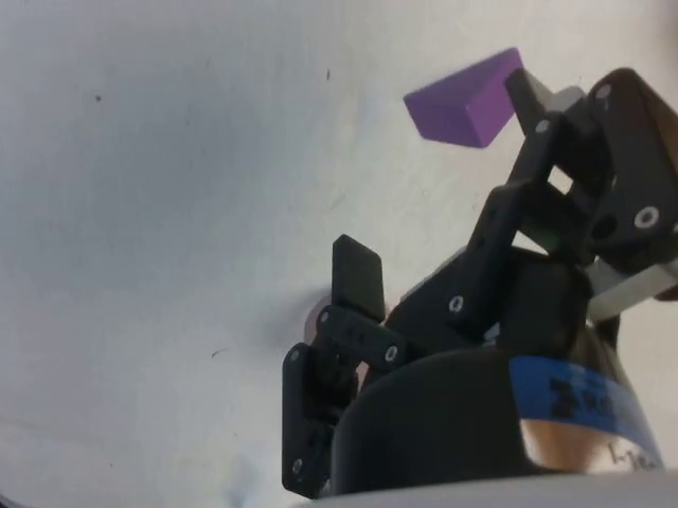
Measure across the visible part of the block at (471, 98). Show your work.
Real size ≈ 3.8 cm
Endpoints: (459, 71), (491, 142)
Size in the image = √((491 - 459)² + (142 - 71)²) = 78 px
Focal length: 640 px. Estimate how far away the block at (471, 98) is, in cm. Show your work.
Distance from the camera = focal length × real size / size in the image = 640 × 3.8 / 78 = 31.2 cm
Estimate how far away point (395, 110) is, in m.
0.33
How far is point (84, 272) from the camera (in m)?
0.41
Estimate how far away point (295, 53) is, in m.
0.31
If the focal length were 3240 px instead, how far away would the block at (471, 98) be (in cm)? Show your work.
Distance from the camera = focal length × real size / size in the image = 3240 × 3.8 / 78 = 157.8 cm
